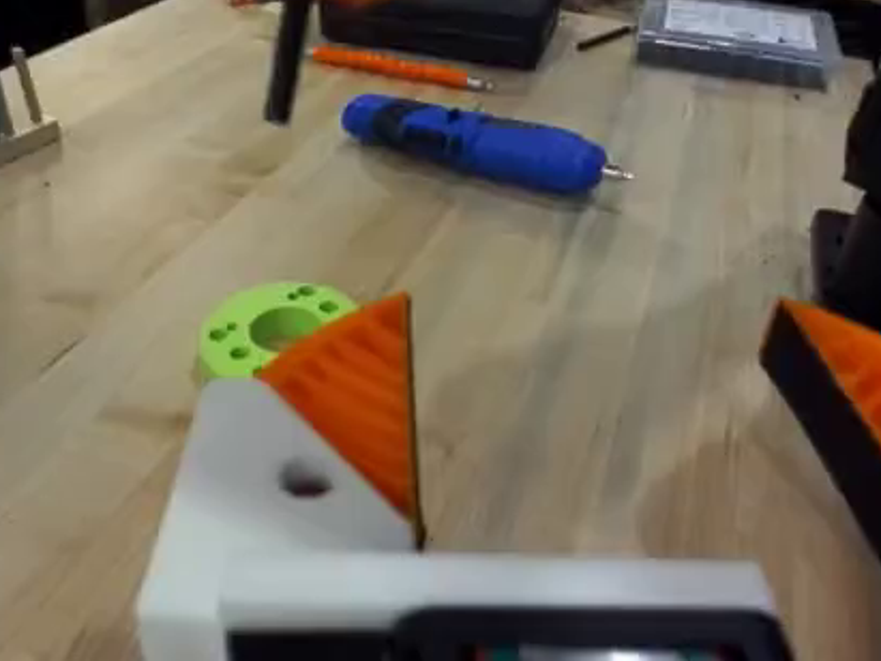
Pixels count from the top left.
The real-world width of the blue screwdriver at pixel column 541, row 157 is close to 0.046 m.
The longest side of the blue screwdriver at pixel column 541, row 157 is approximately 0.230 m.
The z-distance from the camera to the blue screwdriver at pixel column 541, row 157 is 0.551 m.
